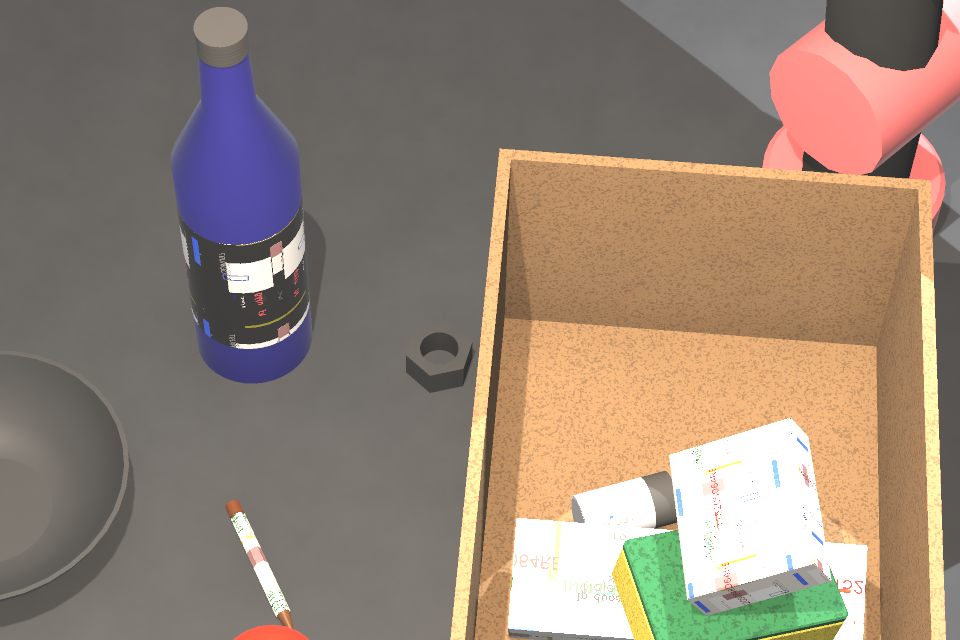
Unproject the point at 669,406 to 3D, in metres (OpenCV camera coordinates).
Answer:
(0.122, 0.056, 1.538)

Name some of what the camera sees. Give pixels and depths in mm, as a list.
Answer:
- battery (629,503): 1459 mm
- pencil (259,562): 1461 mm

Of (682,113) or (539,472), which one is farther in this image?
(682,113)

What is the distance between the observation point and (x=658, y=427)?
5.015ft

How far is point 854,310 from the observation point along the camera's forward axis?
5.041 feet

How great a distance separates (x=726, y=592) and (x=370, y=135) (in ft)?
1.656

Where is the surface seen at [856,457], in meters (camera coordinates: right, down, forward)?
(0.239, 0.087, 1.518)

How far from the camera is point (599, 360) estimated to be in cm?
155.8

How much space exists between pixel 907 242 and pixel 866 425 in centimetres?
13.7

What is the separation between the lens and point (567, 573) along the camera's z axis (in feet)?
4.542

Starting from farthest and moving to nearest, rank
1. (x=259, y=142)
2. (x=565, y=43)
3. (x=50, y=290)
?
(x=565, y=43) > (x=50, y=290) > (x=259, y=142)

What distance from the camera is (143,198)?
1632 mm

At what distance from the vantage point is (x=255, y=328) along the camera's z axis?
149.6 cm

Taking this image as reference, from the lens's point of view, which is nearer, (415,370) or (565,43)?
(415,370)

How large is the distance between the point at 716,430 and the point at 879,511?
0.116 metres

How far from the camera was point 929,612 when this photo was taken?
1271 millimetres

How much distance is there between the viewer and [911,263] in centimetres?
143.5

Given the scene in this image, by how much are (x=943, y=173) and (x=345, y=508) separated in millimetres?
469
